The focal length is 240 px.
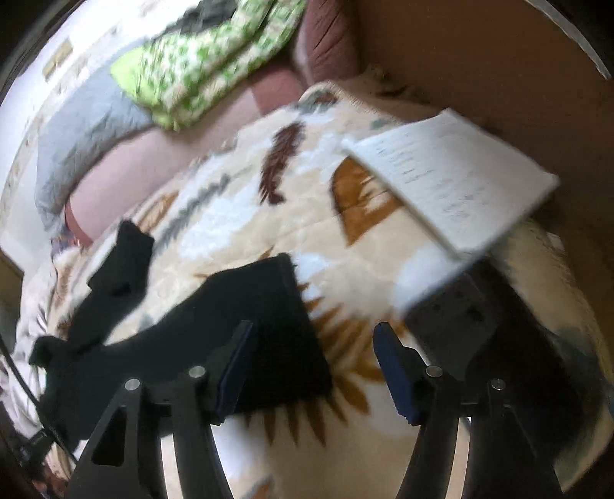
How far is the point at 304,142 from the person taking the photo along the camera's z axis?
30.1 centimetres

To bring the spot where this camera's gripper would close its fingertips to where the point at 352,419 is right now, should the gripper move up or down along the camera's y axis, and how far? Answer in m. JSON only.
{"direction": "down", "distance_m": 0.057}

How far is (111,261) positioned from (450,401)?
419 mm

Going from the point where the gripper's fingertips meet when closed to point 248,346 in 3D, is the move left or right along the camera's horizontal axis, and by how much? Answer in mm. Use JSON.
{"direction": "left", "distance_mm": 31}

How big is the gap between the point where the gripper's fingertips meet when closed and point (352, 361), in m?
0.035

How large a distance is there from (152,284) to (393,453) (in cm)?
30.0

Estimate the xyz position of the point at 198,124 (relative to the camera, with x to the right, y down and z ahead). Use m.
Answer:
(-0.251, -0.306, 0.408)

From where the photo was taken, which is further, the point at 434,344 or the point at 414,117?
the point at 414,117

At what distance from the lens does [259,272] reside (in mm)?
191

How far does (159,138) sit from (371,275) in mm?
543

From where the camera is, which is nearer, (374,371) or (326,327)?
(374,371)

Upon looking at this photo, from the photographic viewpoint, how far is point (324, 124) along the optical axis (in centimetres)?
31.7

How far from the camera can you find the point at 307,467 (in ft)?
0.354

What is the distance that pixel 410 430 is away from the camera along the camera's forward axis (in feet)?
0.342

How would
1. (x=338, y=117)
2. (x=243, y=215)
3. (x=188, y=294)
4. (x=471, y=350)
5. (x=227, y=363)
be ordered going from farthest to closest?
(x=338, y=117) > (x=243, y=215) > (x=188, y=294) > (x=471, y=350) > (x=227, y=363)

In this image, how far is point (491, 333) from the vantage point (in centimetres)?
11.2

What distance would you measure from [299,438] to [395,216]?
18.4 centimetres

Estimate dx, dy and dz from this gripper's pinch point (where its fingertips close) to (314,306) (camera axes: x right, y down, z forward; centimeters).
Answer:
(0.0, -0.6, 3.9)

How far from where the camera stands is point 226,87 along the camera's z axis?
0.353 metres

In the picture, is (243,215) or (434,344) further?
(243,215)

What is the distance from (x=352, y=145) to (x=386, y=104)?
157mm

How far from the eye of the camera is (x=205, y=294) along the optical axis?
193mm

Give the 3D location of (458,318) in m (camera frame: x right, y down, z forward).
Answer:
(0.092, 0.034, 0.126)

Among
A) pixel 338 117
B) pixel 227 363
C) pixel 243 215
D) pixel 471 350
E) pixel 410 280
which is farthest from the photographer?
pixel 338 117

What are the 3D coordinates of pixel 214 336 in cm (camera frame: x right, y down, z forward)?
(-7.8, 5.7, 16.9)

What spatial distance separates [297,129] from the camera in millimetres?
334

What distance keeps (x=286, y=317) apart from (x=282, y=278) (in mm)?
33
